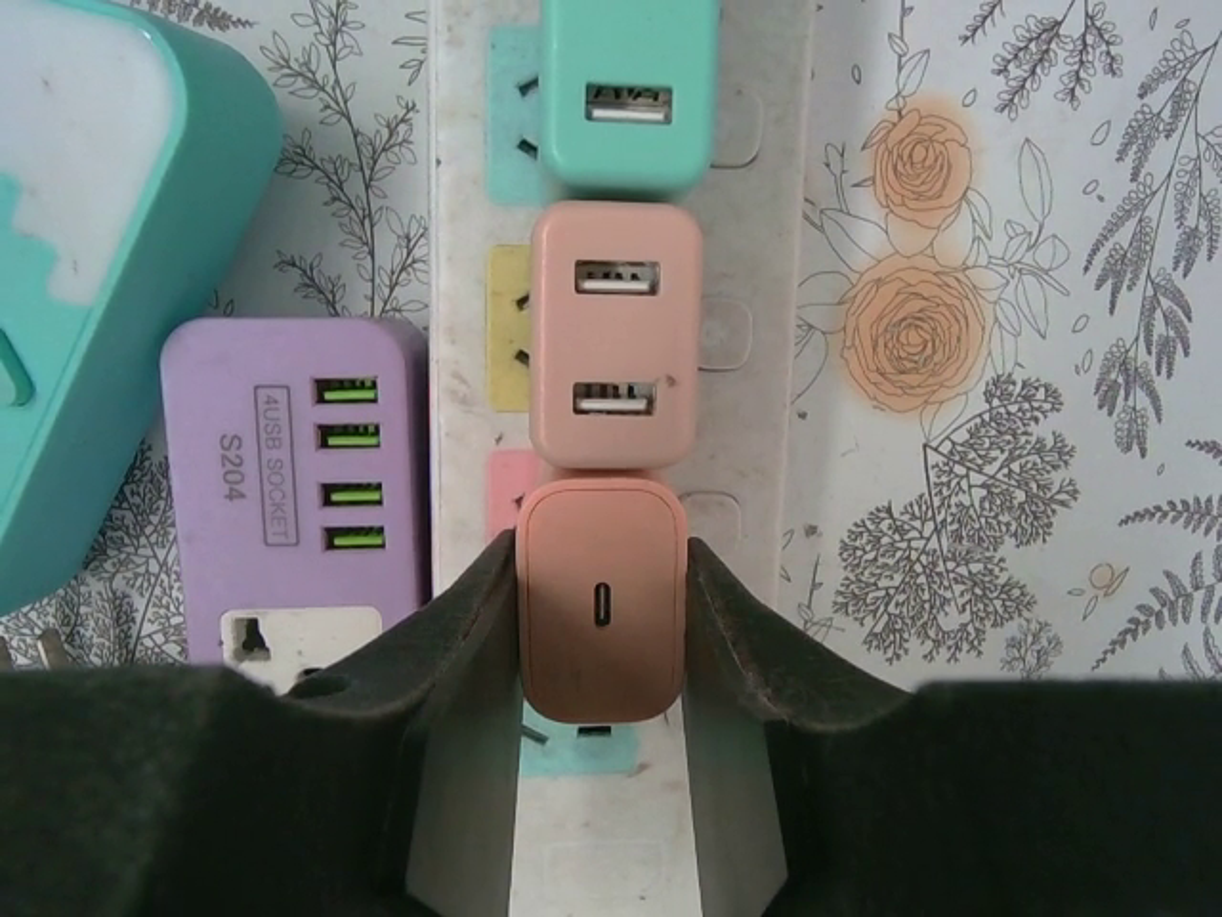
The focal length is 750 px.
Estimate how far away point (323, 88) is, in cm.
17.2
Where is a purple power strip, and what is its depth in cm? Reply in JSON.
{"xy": [294, 415], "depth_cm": 15.4}
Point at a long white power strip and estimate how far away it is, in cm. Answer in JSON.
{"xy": [604, 841], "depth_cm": 17.6}
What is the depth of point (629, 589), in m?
0.122
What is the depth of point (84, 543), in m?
0.174
